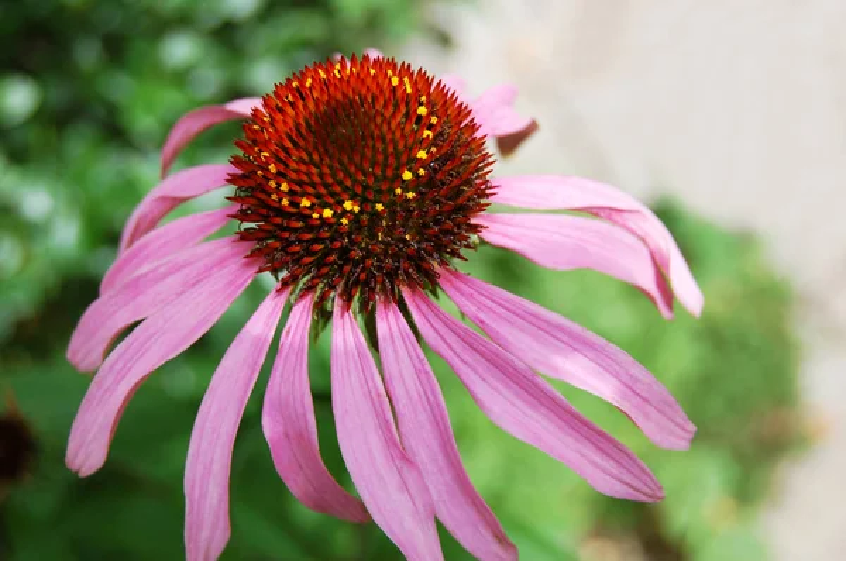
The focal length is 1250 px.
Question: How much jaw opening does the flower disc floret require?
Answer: 3.4 centimetres

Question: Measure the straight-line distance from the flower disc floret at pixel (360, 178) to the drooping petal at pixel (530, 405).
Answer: 4.1 centimetres

